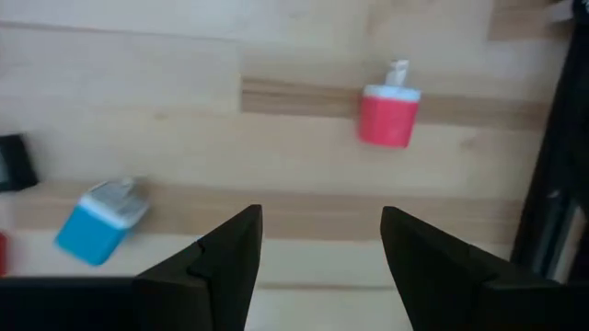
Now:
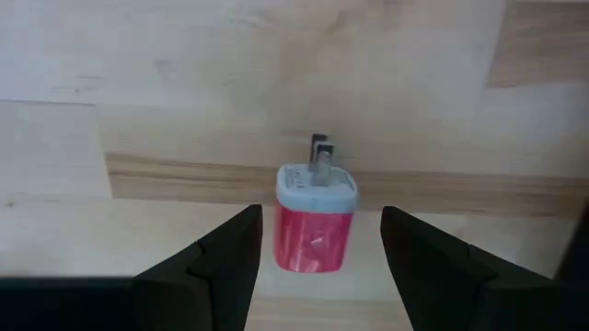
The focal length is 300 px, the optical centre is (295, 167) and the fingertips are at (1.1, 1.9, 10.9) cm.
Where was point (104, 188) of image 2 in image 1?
[235, 104]
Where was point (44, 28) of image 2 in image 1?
out of view
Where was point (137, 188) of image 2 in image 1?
[259, 104]
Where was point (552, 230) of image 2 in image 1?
[528, 140]
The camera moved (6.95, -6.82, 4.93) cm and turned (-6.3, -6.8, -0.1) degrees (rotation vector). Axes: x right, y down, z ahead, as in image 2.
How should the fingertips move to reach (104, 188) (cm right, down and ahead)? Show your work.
In image 1: (235, 104)
Lens distortion: small
Corrected for the turn = (235, 104) rotated by (6.3, 6.8, 0.1) degrees = (270, 70)
Shift in x = 270 - 104 = 166 px
Pixels from centre = 270 - 295 = -25 px
Depth = (focal length × move right - pixels from centre × move ahead) / shift = (300 × 6.95 - (-25) × 4.93) / 166 = (2085 - (-123.25)) / 166 = 2208.25 / 166 = 13.3 cm
Right of the camera = (x - centre x) × depth / focal length = (104 - 295) × 13.3 / 300 = -8.5 cm
Down from the camera = (y - centre y) × depth / focal length = (188 - 167) × 13.3 / 300 = 0.9 cm
Offset = (right, down, depth) - fingertips = (-8.5, 0.9, 13.3) - (1.1, 1.9, 10.9) = (-9.6, -1.0, 2.4) cm
Between the fingers? no
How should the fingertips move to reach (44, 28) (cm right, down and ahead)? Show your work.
In image 1: out of view, so can't triangulate
Depth by eye ≈ 10.7 cm
Right of the camera ≈ -9.1 cm
Down from the camera ≈ -5.0 cm
Offset = (right, down, depth) - fingertips = (-9.1, -5.0, 10.7) - (1.1, 1.9, 10.9) = (-10.2, -6.9, -0.2) cm
Between the fingers? no
